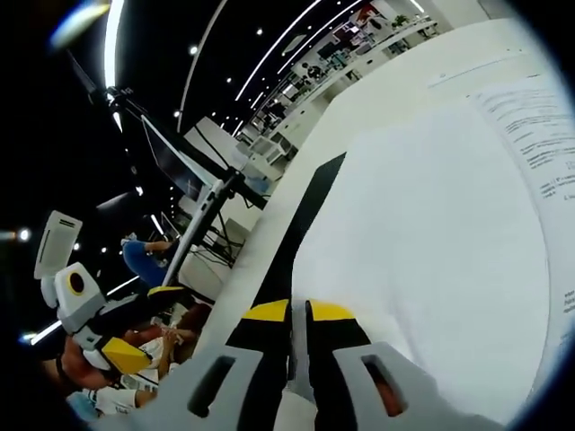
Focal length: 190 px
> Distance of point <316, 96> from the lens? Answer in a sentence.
Point <316, 96> has a depth from the camera of 217.0 centimeters.
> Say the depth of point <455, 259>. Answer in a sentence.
In this image, the depth of point <455, 259> is roughly 7.8 centimeters.
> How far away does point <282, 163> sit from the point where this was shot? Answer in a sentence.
Point <282, 163> is at a depth of 323.9 centimeters.
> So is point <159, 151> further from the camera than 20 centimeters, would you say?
yes
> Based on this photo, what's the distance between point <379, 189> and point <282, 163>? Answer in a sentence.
From point <379, 189> to point <282, 163> it is 322.5 centimeters.
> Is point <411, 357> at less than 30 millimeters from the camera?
no
